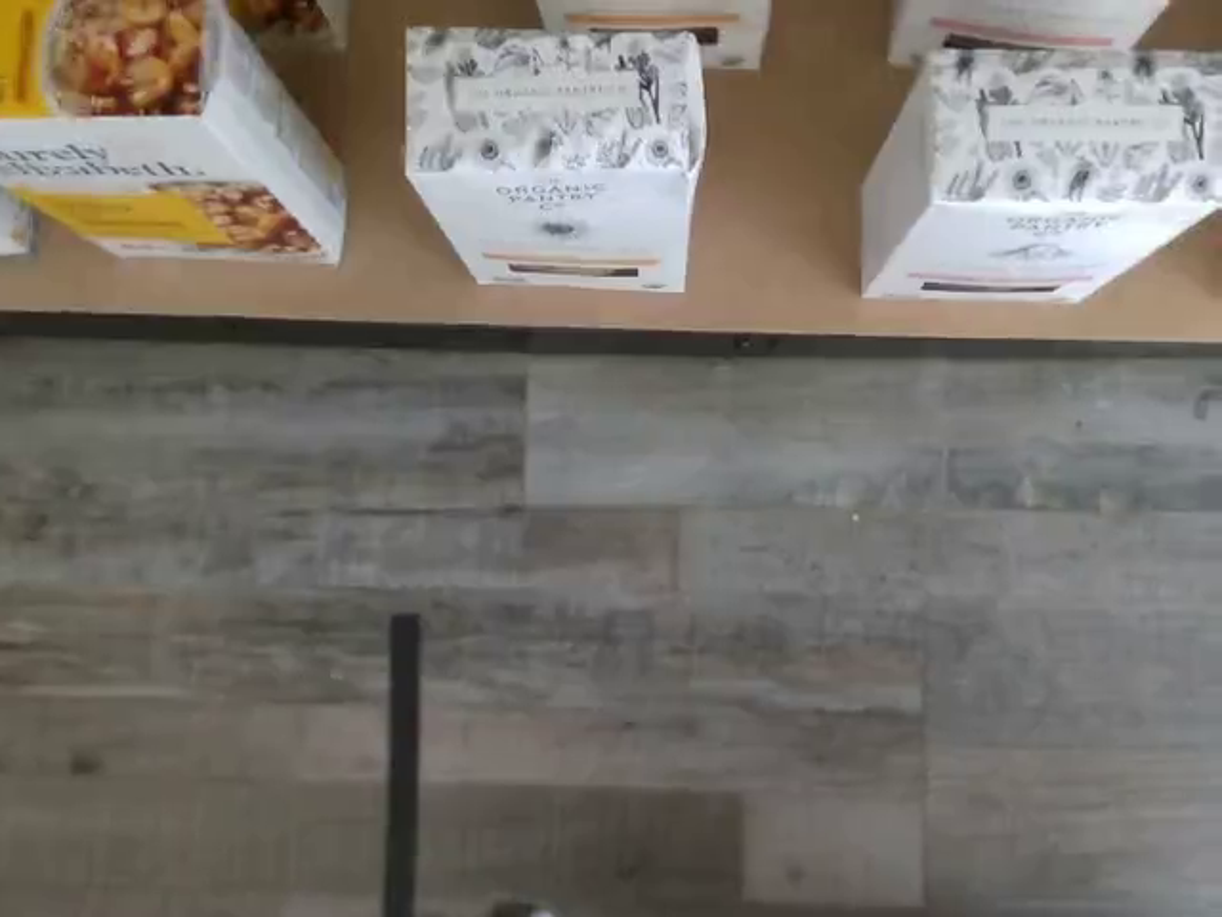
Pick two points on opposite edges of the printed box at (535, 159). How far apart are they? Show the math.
True size ≈ 12.2 cm
Edge pixels: (407, 157), (701, 162)
Size in the image = √((701 − 407)² + (162 − 157)²) = 294 px
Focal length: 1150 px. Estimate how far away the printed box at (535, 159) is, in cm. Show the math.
Distance from the camera = focal length × true size ÷ size in the image = 1150 × 12.2 ÷ 294 = 47.7 cm
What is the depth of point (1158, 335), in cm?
64.6
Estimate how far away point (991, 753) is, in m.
0.693
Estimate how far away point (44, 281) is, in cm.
66.9
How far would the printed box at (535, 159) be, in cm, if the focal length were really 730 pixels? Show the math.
Distance from the camera = focal length × true size ÷ size in the image = 730 × 12.2 ÷ 294 = 30.3 cm
